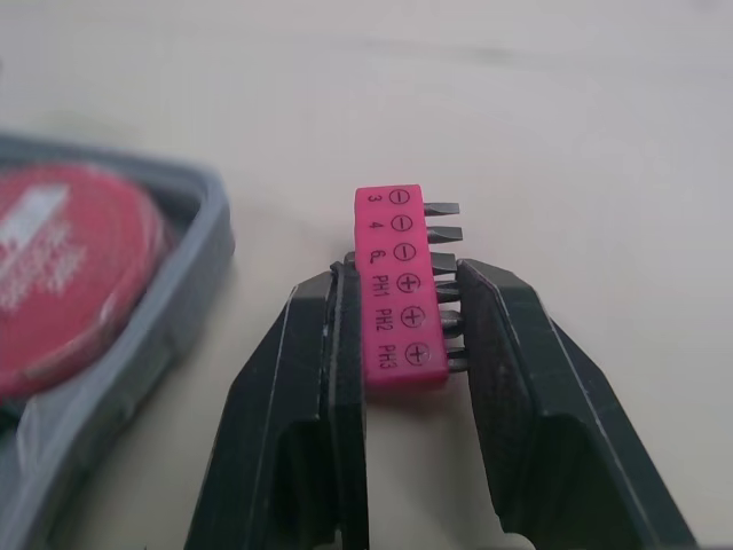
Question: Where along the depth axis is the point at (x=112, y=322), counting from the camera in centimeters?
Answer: 8.0

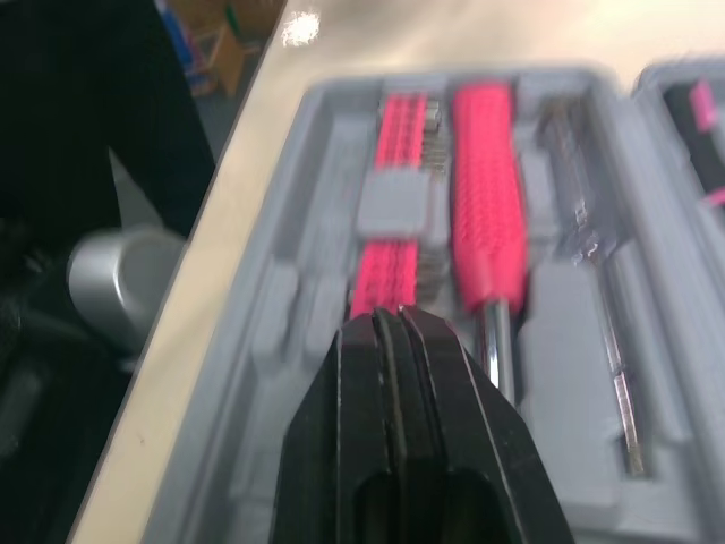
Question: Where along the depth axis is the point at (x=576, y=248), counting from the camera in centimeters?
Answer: 12.2

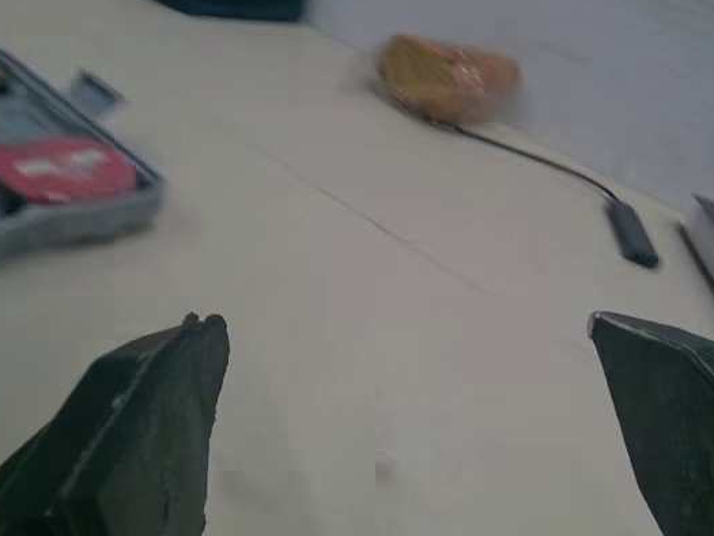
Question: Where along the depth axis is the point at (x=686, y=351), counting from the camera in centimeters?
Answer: 7.0

